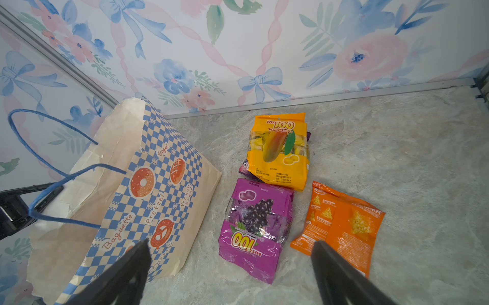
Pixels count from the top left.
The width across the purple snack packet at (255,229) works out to 14 centimetres.
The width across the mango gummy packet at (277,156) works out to 14 centimetres.
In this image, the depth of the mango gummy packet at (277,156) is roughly 40 centimetres.
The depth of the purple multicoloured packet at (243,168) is 48 centimetres.
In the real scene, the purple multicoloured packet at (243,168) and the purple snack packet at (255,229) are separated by 16 centimetres, point to point.
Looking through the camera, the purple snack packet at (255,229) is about 36 centimetres away.
